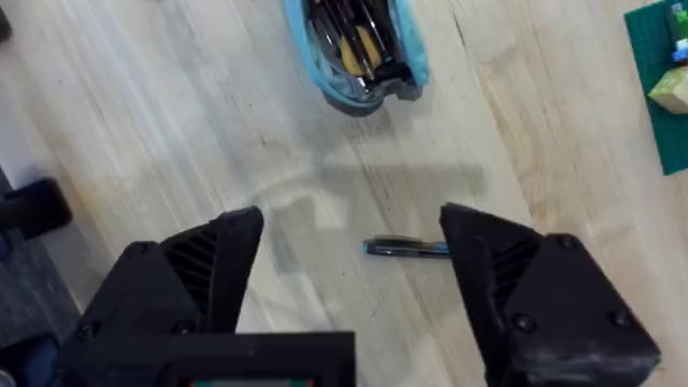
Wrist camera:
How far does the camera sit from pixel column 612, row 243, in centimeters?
about 39.0 centimeters
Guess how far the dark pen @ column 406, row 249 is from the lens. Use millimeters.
about 377 millimeters
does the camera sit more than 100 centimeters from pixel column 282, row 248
no
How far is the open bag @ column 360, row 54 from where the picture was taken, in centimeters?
about 33.2 centimeters
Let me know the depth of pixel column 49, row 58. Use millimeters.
about 361 millimeters
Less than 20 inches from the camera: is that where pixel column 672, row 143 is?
yes
